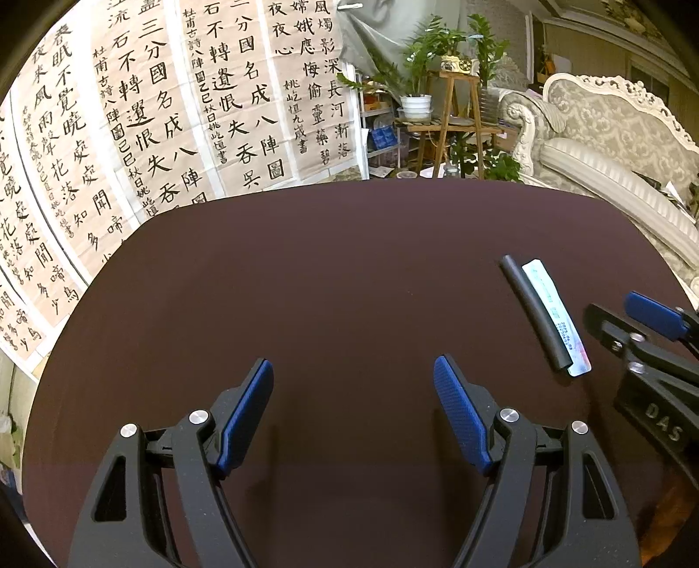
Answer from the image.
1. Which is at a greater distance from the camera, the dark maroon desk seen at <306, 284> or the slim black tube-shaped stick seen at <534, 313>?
The dark maroon desk
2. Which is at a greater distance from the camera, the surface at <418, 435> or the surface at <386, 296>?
The surface at <386, 296>
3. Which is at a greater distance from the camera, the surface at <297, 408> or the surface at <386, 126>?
The surface at <386, 126>
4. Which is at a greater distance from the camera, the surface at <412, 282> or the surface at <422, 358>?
The surface at <412, 282>
